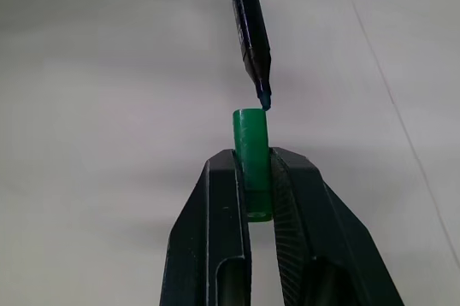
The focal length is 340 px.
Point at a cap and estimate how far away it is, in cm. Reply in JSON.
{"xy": [250, 145], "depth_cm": 9.6}
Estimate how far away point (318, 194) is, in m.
0.070
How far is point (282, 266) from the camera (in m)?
0.076
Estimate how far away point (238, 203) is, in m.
0.070
